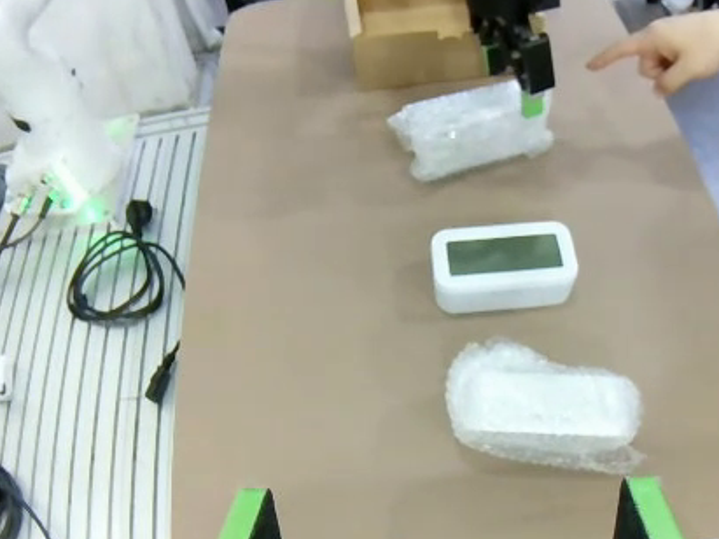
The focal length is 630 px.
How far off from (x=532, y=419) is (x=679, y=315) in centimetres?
23.1

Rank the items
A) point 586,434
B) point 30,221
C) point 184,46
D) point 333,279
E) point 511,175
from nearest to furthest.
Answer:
point 586,434
point 333,279
point 511,175
point 30,221
point 184,46

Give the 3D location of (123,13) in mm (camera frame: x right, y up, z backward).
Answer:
(-767, 819, -1835)

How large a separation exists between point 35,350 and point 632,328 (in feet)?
2.519

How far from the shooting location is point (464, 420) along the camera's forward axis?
47.1cm

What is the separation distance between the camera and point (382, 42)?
0.754 metres

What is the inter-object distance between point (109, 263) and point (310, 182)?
35.5 centimetres

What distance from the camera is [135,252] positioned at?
0.888 meters

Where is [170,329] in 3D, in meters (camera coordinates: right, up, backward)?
(-0.247, -0.075, -0.805)

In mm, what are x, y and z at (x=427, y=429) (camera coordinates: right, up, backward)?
(59, -141, -549)

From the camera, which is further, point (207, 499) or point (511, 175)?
point (511, 175)

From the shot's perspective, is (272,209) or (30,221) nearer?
(272,209)

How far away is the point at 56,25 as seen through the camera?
1823 mm

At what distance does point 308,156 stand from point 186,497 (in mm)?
416

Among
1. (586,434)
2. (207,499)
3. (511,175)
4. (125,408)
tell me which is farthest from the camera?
(125,408)

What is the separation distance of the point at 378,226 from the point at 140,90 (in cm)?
173.3

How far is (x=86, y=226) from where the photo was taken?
93.3cm

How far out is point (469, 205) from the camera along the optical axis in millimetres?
687

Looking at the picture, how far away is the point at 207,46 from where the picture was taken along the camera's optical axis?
2393 millimetres

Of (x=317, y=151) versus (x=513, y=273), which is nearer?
(x=513, y=273)

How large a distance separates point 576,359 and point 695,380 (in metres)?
0.119

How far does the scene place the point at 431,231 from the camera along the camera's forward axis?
2.206 feet

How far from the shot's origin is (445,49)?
0.770 metres
